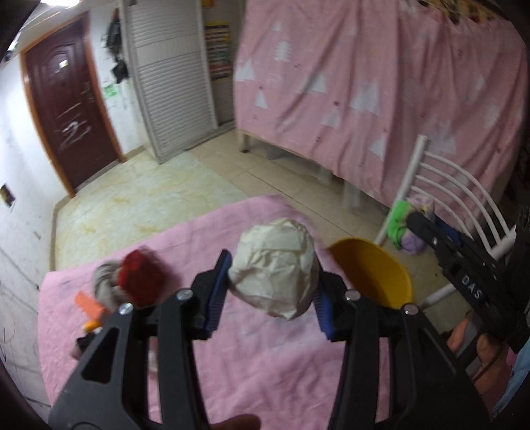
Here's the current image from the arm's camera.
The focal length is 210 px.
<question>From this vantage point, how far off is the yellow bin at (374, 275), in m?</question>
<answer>~0.436 meters</answer>
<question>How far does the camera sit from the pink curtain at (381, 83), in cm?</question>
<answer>~83.0 centimeters</answer>
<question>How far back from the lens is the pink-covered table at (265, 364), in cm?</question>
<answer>~17.7 centimeters</answer>
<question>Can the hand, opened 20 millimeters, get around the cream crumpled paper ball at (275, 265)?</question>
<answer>no</answer>
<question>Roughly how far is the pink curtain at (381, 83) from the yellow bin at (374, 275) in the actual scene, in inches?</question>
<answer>~39.4 inches</answer>
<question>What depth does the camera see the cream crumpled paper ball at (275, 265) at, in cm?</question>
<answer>~8.3 centimeters</answer>
